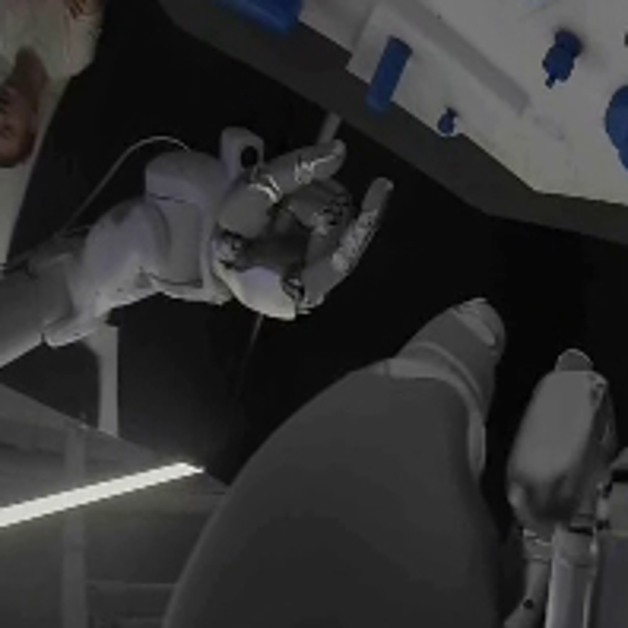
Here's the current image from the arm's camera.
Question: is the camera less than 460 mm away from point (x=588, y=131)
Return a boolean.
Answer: True

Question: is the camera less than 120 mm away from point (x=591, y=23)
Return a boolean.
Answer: False

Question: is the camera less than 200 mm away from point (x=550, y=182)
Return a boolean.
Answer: False

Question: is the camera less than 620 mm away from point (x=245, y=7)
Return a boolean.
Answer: True

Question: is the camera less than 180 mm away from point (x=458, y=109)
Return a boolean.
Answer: False

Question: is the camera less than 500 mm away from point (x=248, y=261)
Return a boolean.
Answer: True

